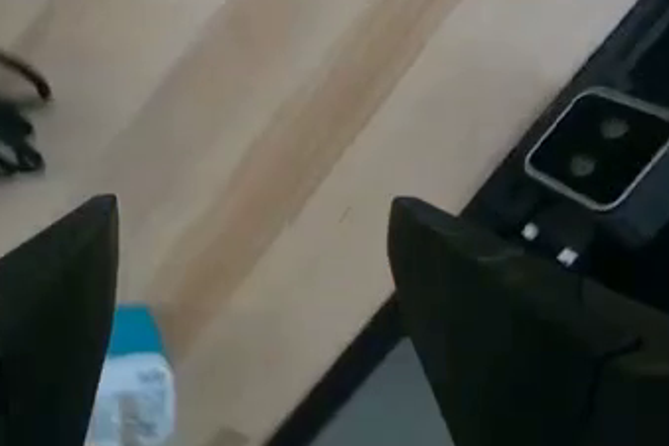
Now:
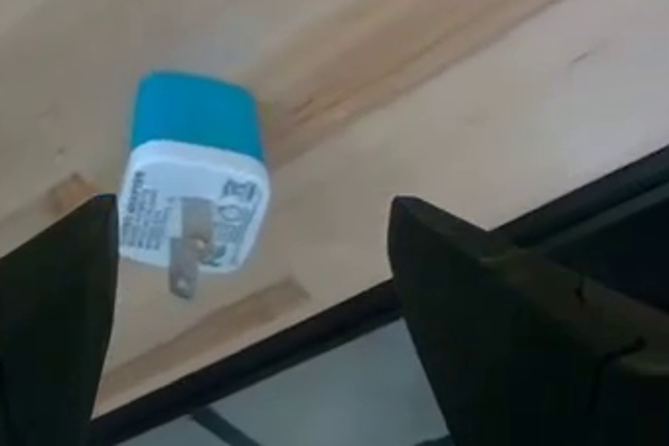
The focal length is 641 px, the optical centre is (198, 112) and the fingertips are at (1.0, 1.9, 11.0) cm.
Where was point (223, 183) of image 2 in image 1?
[136, 376]
